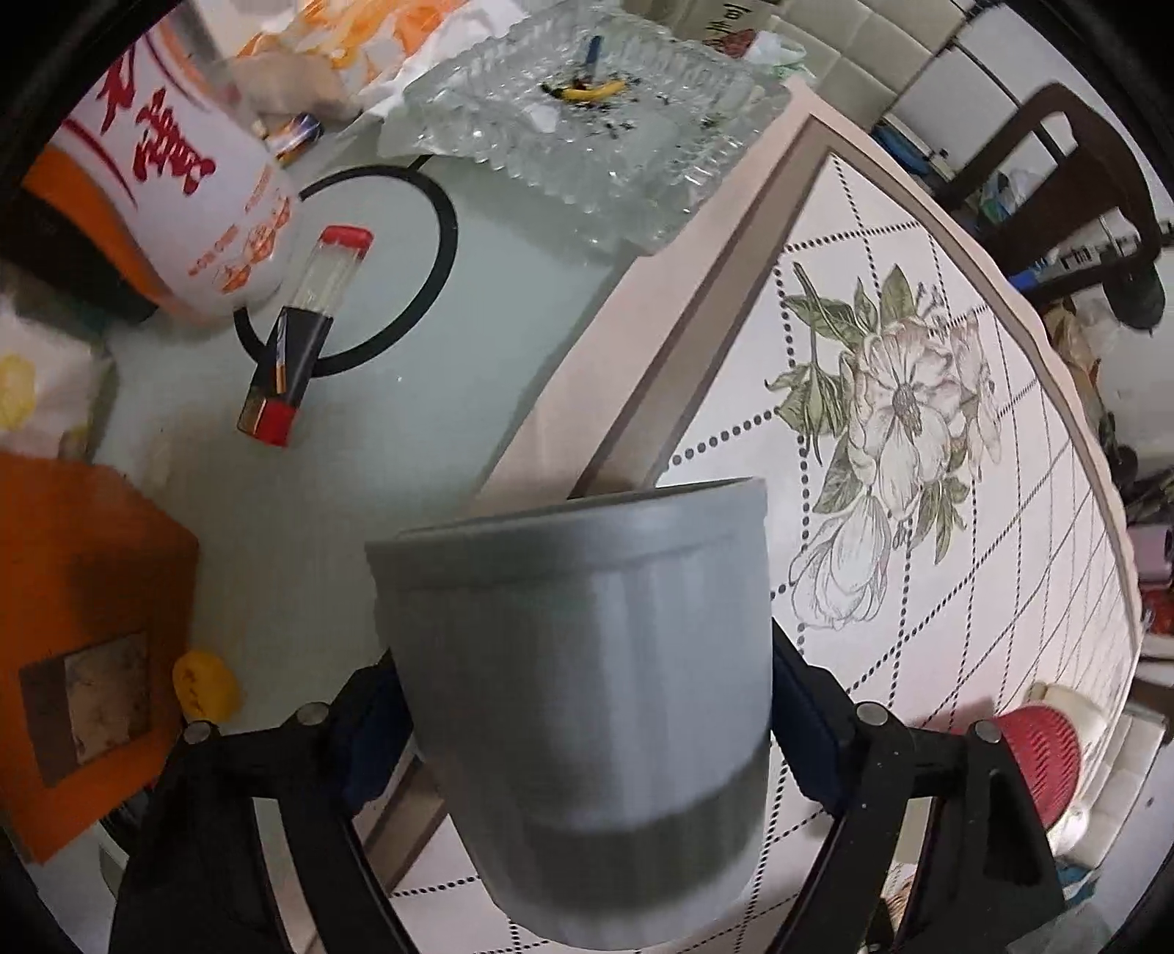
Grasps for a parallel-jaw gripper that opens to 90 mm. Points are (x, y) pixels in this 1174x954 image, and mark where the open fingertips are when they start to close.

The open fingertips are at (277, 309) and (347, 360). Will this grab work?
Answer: No

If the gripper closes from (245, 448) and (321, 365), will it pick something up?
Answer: No

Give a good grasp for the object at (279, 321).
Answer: [[243, 371], [344, 410]]

